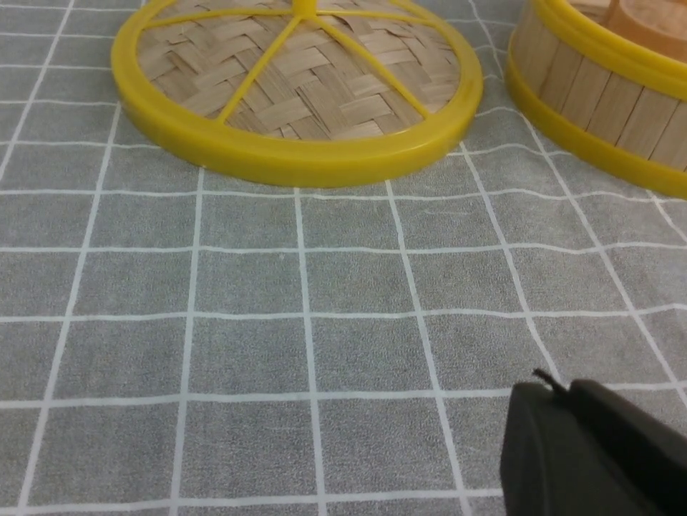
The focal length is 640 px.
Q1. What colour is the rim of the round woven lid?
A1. The rim of the round woven lid is yellow.

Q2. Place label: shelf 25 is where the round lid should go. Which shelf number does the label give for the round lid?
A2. The label gives shelf 25 for the round lid.

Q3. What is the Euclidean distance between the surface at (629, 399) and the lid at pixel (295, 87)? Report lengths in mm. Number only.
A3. 208

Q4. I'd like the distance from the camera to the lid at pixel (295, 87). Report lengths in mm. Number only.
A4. 329

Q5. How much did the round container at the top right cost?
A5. Can't tell from a photo.

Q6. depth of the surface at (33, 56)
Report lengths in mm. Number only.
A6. 369

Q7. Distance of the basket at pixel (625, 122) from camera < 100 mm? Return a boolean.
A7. false

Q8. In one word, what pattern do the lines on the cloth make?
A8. Grid

